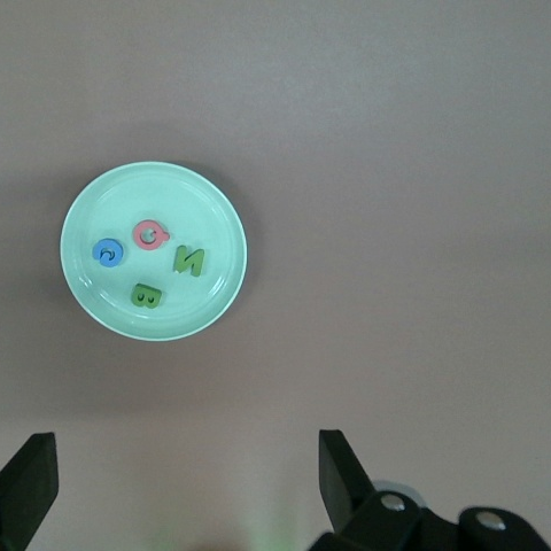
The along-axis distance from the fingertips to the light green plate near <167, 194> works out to 0.325m.
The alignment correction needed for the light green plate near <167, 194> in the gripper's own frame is 0.040m left and 0.111m up.
